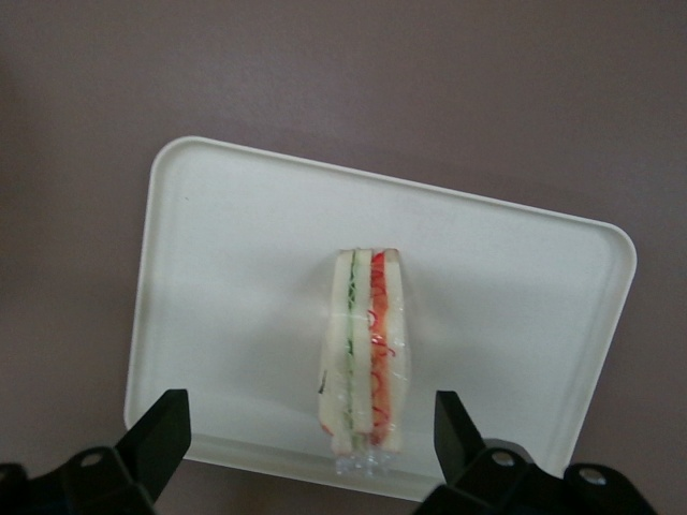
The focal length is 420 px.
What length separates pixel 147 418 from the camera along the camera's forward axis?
123mm

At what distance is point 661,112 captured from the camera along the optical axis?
312 mm

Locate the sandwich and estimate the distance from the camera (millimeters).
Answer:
[366,354], 274 millimeters

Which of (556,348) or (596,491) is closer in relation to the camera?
(596,491)

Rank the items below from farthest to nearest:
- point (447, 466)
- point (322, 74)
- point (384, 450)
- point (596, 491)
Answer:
point (322, 74), point (384, 450), point (447, 466), point (596, 491)

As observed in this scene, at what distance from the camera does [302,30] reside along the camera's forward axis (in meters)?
0.303

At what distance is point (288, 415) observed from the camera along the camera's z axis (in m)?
0.357

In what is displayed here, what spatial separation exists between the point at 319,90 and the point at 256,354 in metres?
0.216

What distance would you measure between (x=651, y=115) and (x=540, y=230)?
11.6 cm

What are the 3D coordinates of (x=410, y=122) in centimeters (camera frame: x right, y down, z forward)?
(4.9, -10.6, 31.4)

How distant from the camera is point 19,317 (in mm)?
344

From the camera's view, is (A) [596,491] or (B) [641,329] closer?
(A) [596,491]

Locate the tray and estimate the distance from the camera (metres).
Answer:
[225,278], 0.336 metres

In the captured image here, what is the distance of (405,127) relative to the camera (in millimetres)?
315

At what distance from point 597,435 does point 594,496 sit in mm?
332

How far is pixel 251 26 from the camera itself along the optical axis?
11.93 inches

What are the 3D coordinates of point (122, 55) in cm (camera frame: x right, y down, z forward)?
(-16.6, -15.5, 30.7)

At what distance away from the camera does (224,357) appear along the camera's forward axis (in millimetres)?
348

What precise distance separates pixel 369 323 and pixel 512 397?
0.161 m
